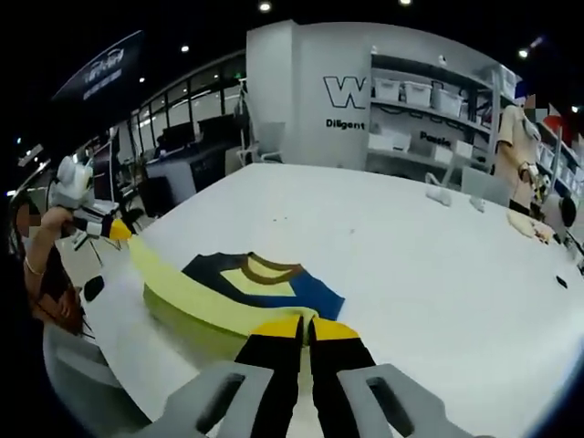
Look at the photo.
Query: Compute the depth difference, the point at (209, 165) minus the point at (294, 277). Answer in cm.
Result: 171.0 cm
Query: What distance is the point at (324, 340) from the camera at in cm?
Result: 8.1 cm
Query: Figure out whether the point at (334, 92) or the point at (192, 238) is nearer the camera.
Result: the point at (192, 238)
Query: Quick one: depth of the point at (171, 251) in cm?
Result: 45.3 cm
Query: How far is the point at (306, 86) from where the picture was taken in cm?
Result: 209.4 cm
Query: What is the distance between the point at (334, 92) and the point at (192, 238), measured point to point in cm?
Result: 250.4 cm
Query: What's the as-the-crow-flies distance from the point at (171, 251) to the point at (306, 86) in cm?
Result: 261.7 cm
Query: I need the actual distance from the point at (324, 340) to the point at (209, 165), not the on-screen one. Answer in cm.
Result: 246.1 cm
